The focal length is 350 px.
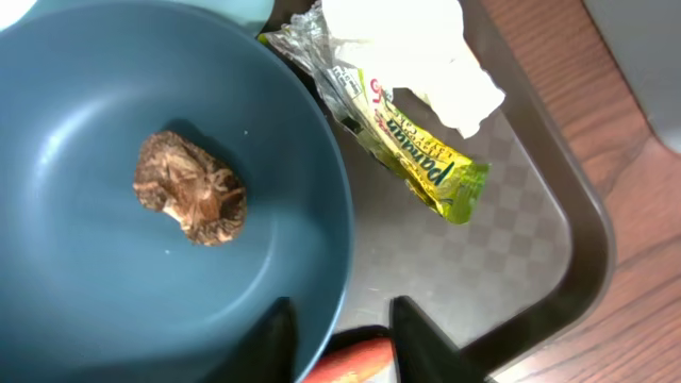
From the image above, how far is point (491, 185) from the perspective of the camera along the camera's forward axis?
0.196 metres

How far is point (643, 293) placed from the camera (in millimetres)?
196

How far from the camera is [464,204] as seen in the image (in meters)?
0.157

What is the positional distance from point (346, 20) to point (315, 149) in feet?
0.210

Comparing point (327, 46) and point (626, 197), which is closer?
point (327, 46)

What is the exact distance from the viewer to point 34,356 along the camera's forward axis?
0.165 meters

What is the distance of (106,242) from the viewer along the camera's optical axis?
0.193 m

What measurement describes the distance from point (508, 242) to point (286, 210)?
12.6 centimetres

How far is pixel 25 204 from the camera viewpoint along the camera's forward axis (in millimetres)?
180

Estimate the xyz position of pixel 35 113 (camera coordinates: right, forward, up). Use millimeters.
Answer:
(-154, 171, 40)

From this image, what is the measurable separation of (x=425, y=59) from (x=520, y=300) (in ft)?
0.470

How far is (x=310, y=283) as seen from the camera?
0.567 ft

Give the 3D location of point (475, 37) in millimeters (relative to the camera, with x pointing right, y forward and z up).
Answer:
(74, 192, 87)

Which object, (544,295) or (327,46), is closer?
(327,46)

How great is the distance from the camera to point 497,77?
0.192 m

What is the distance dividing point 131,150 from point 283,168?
0.089 m

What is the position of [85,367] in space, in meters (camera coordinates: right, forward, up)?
(-0.130, 0.172, -0.088)

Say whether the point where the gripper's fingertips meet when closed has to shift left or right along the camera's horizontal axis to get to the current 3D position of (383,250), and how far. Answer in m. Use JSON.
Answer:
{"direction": "right", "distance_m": 0.024}

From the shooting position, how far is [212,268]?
0.631 feet

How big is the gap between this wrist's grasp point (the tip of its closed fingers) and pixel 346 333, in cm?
11.0

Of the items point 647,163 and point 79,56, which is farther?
point 647,163

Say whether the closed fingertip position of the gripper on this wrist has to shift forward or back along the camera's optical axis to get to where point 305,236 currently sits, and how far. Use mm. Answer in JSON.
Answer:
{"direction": "forward", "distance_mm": 83}

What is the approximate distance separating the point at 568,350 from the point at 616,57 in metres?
0.171

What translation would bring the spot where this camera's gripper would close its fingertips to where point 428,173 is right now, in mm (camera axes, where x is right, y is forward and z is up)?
(43, 75, 43)

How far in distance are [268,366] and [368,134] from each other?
104 mm
